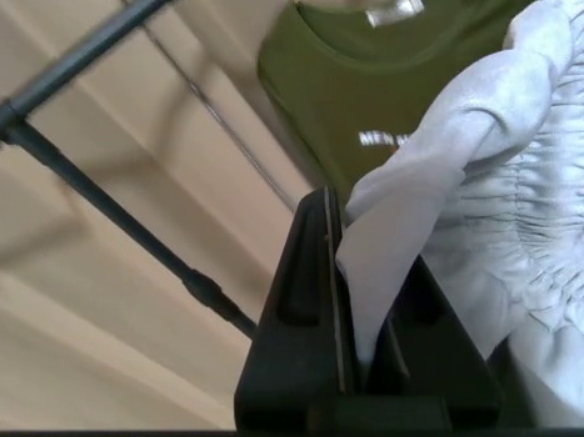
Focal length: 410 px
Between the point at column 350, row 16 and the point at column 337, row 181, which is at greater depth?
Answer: The point at column 337, row 181
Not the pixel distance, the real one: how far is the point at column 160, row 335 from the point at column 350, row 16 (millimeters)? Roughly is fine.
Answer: 692 millimeters
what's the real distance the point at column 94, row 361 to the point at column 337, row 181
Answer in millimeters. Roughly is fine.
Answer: 601 millimeters
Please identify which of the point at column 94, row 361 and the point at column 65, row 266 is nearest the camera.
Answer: The point at column 65, row 266
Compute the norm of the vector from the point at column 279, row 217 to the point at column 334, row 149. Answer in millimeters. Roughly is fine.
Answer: 172 millimeters
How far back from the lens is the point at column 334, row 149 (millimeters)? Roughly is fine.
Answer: 748 millimeters
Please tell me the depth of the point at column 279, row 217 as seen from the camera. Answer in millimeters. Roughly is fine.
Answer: 803 millimeters
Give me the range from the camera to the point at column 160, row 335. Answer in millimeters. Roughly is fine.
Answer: 850 millimeters
